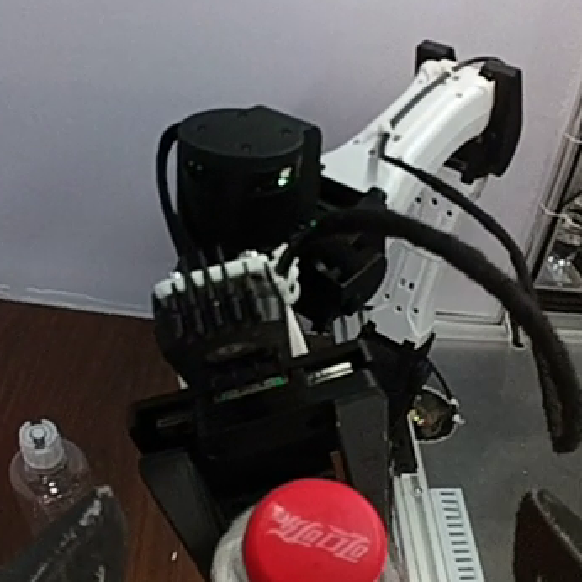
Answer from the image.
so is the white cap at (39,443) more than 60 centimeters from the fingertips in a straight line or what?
Nope.
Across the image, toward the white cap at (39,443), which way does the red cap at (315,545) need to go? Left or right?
Left.
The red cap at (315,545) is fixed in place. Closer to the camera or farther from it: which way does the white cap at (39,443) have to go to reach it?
Closer.
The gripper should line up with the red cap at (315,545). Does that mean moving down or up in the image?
Down.
